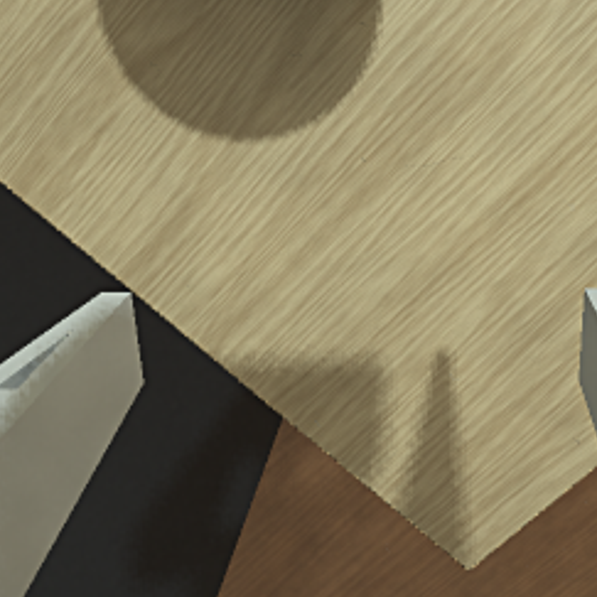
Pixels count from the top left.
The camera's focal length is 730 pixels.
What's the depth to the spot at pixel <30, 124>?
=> 266 mm
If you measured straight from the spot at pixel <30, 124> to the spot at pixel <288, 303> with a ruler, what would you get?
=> 110 mm
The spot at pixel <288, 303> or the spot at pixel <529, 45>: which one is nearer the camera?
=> The spot at pixel <529, 45>
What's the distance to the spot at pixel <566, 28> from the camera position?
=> 216 mm
